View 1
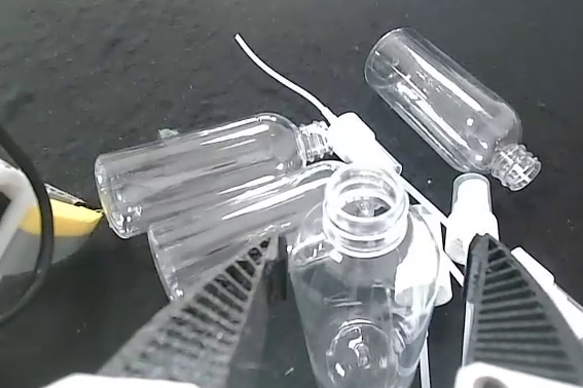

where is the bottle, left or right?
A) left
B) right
B)
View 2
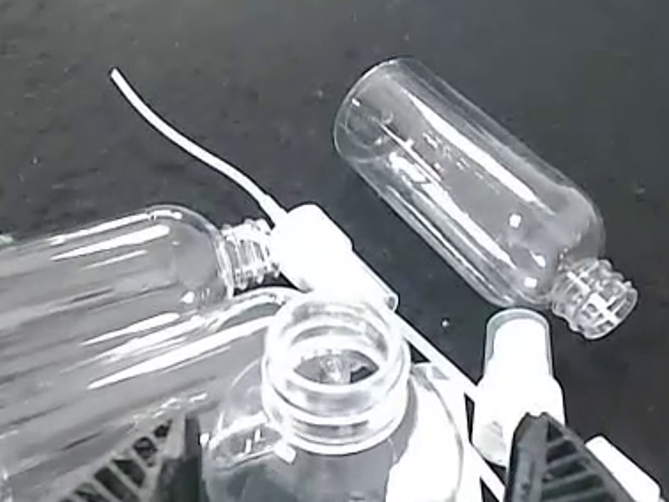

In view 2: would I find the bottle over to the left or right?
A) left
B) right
B)
